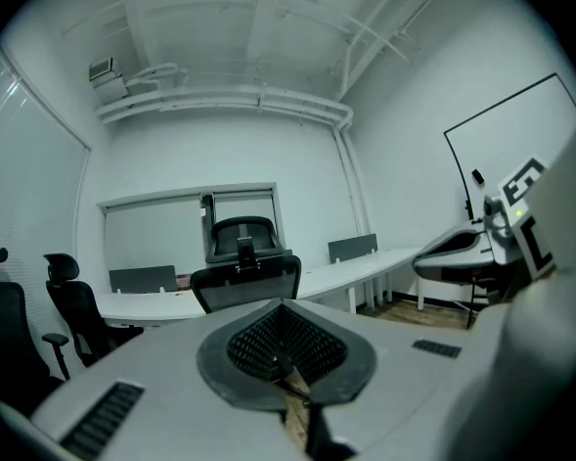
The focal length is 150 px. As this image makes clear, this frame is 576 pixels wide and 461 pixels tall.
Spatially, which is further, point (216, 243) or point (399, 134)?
point (399, 134)

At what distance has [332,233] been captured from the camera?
1.88 m

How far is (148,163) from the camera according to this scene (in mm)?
1235

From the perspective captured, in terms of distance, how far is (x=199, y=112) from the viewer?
4.976 ft

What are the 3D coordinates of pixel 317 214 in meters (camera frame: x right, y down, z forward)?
(0.371, -0.197, 1.839)

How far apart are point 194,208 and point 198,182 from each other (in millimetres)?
311

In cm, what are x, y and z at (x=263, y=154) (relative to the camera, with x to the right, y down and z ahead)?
(-30.3, -97.1, 172.5)

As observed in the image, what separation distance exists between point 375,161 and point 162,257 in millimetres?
3082

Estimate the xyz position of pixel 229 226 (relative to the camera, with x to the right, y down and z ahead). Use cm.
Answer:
(-25.2, -1.6, 60.6)

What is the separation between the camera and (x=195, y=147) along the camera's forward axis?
1.46 m

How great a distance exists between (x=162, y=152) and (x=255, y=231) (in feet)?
5.84

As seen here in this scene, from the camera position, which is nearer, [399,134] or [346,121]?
[399,134]

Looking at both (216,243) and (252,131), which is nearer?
(216,243)

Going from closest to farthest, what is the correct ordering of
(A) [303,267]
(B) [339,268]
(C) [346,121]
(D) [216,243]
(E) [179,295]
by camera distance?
1. (D) [216,243]
2. (E) [179,295]
3. (B) [339,268]
4. (A) [303,267]
5. (C) [346,121]

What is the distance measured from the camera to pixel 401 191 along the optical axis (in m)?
1.68

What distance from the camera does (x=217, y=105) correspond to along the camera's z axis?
4.530ft

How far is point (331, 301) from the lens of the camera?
5.584 feet

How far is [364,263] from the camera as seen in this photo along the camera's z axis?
4.647 feet

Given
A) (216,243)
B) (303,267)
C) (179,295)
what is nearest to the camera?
(216,243)

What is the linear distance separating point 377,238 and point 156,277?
2855 mm

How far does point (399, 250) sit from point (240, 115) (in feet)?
9.34

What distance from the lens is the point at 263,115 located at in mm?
1819

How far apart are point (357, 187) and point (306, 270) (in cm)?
150.8
